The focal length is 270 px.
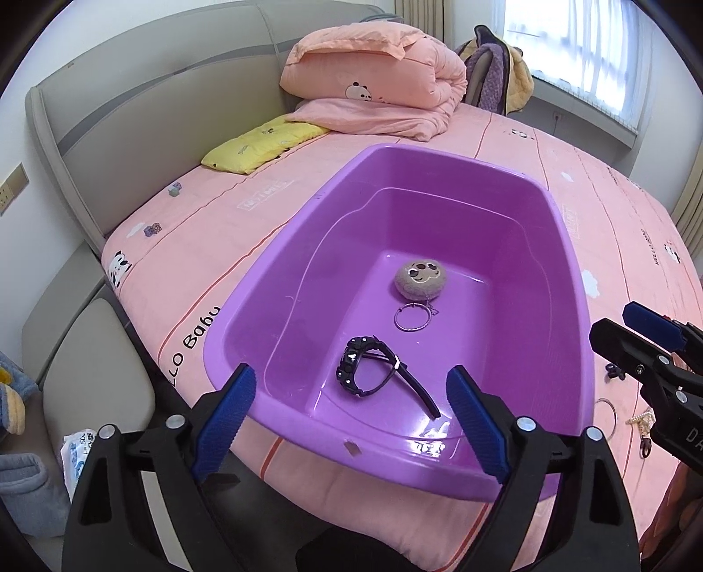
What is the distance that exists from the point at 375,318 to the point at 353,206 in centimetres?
15.7

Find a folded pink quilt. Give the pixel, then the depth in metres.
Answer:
[378, 75], 0.666 metres

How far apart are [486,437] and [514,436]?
0.034 feet

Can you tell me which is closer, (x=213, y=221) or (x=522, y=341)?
(x=522, y=341)

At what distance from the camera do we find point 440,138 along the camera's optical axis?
82.6cm

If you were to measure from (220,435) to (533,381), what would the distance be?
237 millimetres

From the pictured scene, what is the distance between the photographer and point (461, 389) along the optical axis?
0.095 m

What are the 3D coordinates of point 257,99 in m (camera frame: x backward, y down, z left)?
(-0.785, -0.741, 0.363)

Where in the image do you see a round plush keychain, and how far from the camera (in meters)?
(418, 277), 0.370 meters

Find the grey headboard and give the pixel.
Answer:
[145, 110]

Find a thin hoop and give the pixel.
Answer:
[609, 409]

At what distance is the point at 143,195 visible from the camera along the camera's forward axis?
63.3 centimetres

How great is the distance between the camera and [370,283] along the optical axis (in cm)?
41.6

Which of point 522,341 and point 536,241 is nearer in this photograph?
point 522,341

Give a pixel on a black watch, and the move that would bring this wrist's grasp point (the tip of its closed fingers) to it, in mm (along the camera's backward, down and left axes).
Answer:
(374, 370), offset (-198, 61, -28)

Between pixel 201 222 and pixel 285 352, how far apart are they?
0.473 metres

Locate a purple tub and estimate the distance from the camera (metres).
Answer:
(281, 282), 0.214 metres

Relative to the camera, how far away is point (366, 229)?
36.7 centimetres

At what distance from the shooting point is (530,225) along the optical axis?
28.8 centimetres

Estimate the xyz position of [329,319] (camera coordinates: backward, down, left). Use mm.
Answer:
(-320, 30, 27)

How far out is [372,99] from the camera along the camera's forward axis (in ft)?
2.504

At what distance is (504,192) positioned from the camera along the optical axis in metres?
0.308

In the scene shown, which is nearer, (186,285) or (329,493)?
(329,493)
